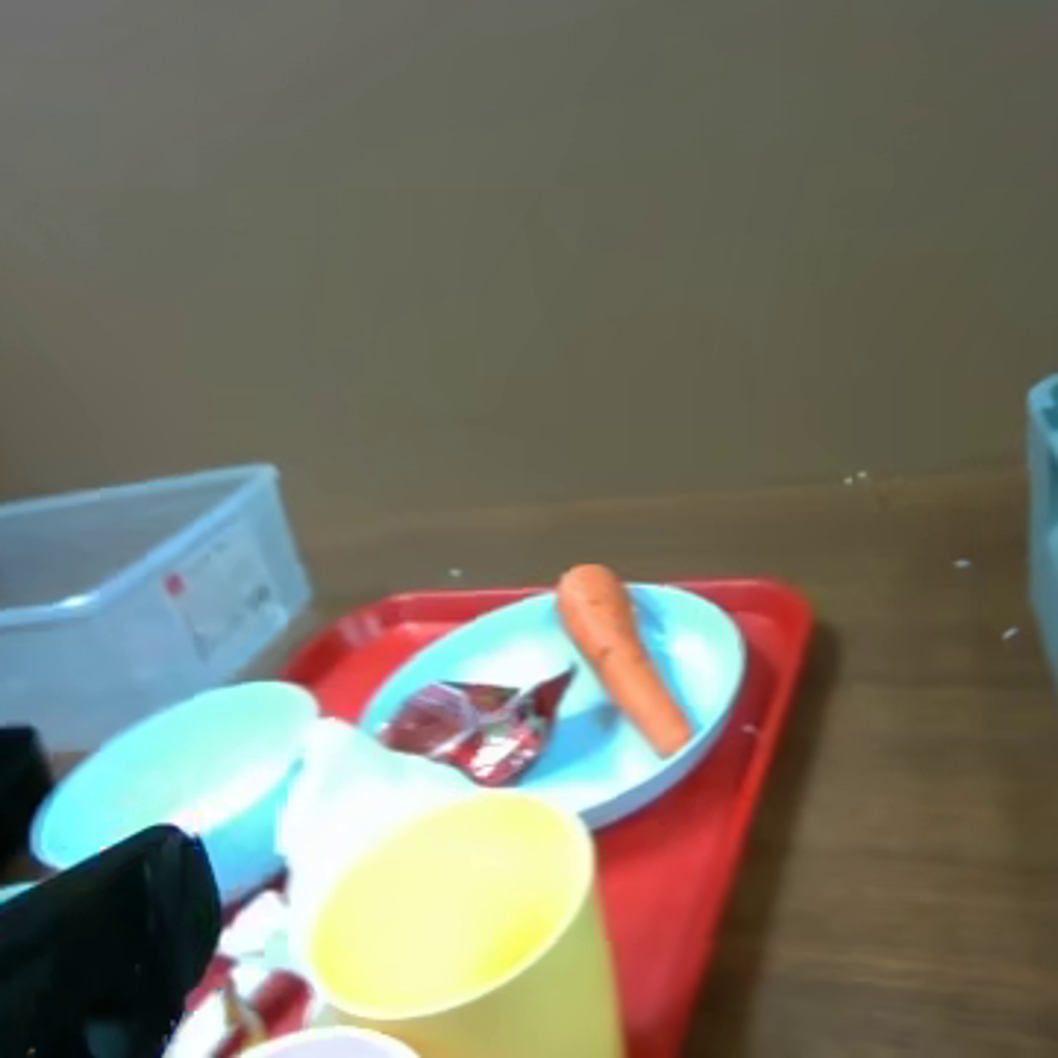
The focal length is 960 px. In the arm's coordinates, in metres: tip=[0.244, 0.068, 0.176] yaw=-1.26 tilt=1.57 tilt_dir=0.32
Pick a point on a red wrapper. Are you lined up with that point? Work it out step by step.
Red wrapper: pixel (471, 724)
Where the gripper would land if lowered straight down: below the image
Error right in the image ≈ -0.121 m
Error up in the image ≈ 0.267 m
Image right, in the arm's axes = (cos(yaw), sin(yaw)) = (cos(-1.26), sin(-1.26)) = (0.306, -0.952)
Image up, in the arm's axes = (-sin(yaw), cos(yaw)) = (0.952, 0.306)
Move = error right * image right + error up * image up = -0.121 * (0.306, -0.952) + 0.267 * (0.952, 0.306) = (0.217, 0.197) m
Goal = tip + move = (0.244, 0.068) + (0.217, 0.197) = (0.461, 0.265) m
Length of the move = sqrt(0.217^2 + 0.197^2) = 0.293 m
Lined up (within 0.02 m)? 0.293 >= 0.02, so no
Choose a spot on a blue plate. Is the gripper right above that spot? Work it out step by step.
Blue plate: pixel (601, 774)
Where the gripper would land if lowered straight down: below the image
Error right in the image ≈ -0.069 m
Error up in the image ≈ 0.251 m
Image right, in the arm's axes = (cos(yaw), sin(yaw)) = (cos(-1.26), sin(-1.26)) = (0.306, -0.952)
Image up, in the arm's axes = (-sin(yaw), cos(yaw)) = (0.952, 0.306)
Move = error right * image right + error up * image up = -0.069 * (0.306, -0.952) + 0.251 * (0.952, 0.306) = (0.218, 0.142) m
Goal = tip + move = (0.244, 0.068) + (0.218, 0.142) = (0.462, 0.210) m
Length of the move = sqrt(0.218^2 + 0.142^2) = 0.260 m
Lined up (within 0.02 m)? 0.260 >= 0.02, so no
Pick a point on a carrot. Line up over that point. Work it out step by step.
Carrot: pixel (595, 601)
Where the gripper would land if lowered straight down: below the image
Error right in the image ≈ -0.069 m
Error up in the image ≈ 0.341 m
Image right, in the arm's axes = (cos(yaw), sin(yaw)) = (cos(-1.26), sin(-1.26)) = (0.306, -0.952)
Image up, in the arm's axes = (-sin(yaw), cos(yaw)) = (0.952, 0.306)
Move = error right * image right + error up * image up = -0.069 * (0.306, -0.952) + 0.341 * (0.952, 0.306) = (0.304, 0.170) m
Goal = tip + move = (0.244, 0.068) + (0.304, 0.170) = (0.548, 0.238) m
Length of the move = sqrt(0.304^2 + 0.170^2) = 0.348 m
Already lined up (within 0.02 m)? 0.348 >= 0.02, so no
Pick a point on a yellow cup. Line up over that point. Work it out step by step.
Yellow cup: pixel (451, 938)
Where the gripper would land if lowered straight down: below the image
Error right in the image ≈ -0.097 m
Error up in the image ≈ 0.134 m
Image right, in the arm's axes = (cos(yaw), sin(yaw)) = (cos(-1.26), sin(-1.26)) = (0.306, -0.952)
Image up, in the arm's axes = (-sin(yaw), cos(yaw)) = (0.952, 0.306)
Move = error right * image right + error up * image up = -0.097 * (0.306, -0.952) + 0.134 * (0.952, 0.306) = (0.098, 0.133) m
Goal = tip + move = (0.244, 0.068) + (0.098, 0.133) = (0.342, 0.201) m
Length of the move = sqrt(0.098^2 + 0.133^2) = 0.165 m
Already lined up (within 0.02 m)? 0.165 >= 0.02, so no
